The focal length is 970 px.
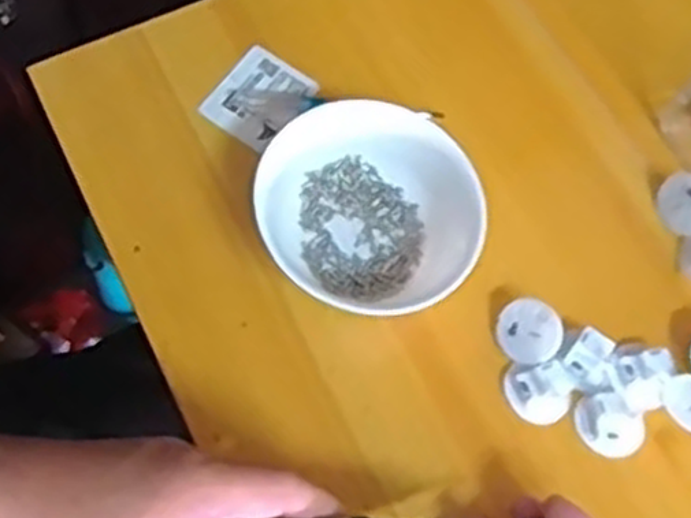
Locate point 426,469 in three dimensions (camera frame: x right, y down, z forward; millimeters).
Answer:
(37, 103, 505)

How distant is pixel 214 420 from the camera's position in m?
0.49

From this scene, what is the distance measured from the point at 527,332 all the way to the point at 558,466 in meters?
0.07

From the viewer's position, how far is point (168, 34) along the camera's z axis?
0.56 meters

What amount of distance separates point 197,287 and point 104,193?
0.242 ft

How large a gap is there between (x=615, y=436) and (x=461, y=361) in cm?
7.8

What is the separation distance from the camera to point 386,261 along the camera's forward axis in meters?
0.53

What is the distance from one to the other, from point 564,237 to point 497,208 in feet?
0.12

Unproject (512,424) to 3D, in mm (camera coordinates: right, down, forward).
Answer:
(81, 83, 522)

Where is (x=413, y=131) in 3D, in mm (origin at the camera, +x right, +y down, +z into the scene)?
(33, -65, 505)

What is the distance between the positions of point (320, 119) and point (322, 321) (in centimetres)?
10.6

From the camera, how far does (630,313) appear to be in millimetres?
542

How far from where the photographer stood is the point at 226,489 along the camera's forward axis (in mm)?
394

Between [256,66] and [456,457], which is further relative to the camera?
[256,66]

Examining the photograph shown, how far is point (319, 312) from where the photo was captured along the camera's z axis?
52.4 centimetres

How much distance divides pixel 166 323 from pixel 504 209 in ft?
0.64

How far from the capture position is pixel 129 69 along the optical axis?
1.805ft

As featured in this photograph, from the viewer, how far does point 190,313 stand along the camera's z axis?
50.9 cm

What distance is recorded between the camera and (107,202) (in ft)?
1.71

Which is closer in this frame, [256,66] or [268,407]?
[268,407]
